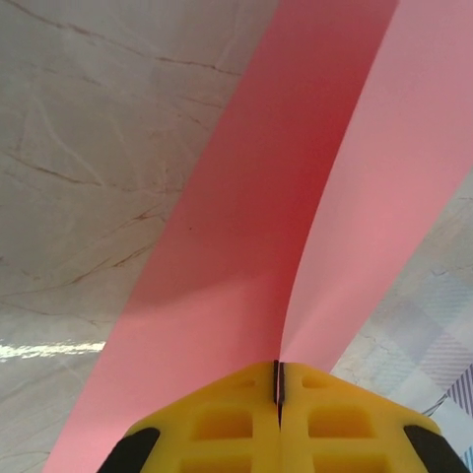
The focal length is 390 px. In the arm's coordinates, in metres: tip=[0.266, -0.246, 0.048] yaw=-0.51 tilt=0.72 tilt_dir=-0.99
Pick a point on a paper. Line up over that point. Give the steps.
Paper: at (394, 107)
Spot straight below the gripper: (212, 302)
Offset right in the picture ≈ 0.063 m
Offset up in the picture ≈ 0.041 m
Picture right, in the arm's axes = (cos(yaw), sin(yaw)) = (cos(-0.51), sin(-0.51)) = (0.873, -0.488)
Picture up, in the arm's axes = (-sin(yaw), cos(yaw)) = (0.488, 0.873)
Move = offset right × picture right + offset up × picture up = 0.063 × (0.873, -0.488) + 0.041 × (0.488, 0.873) = (0.075, 0.005) m
Goal = tip + move = (0.266, -0.246) + (0.075, 0.005) = (0.341, -0.241) m
Distance to move = √(0.075² + 0.005²) = 0.075 m
Lined up before moving (within 0.02 m)? 0.075 ≥ 0.02, so no
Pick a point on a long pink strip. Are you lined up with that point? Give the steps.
Long pink strip: at (440, 91)
Spot straight below the gripper: (212, 302)
Offset right in the picture ≈ 0.084 m
Offset up in the picture ≈ 0.041 m
Picture right, in the arm's axes = (cos(yaw), sin(yaw)) = (cos(-0.51), sin(-0.51)) = (0.873, -0.488)
Picture up, in the arm's axes = (-sin(yaw), cos(yaw)) = (0.488, 0.873)
Move = offset right × picture right + offset up × picture up = 0.084 × (0.873, -0.488) + 0.041 × (0.488, 0.873) = (0.093, -0.005) m
Goal = tip + move = (0.266, -0.246) + (0.093, -0.005) = (0.359, -0.251) m
Distance to move = √(0.093² + (-0.005)²) = 0.093 m
Lined up (within 0.02 m)? 0.093 ≥ 0.02, so no
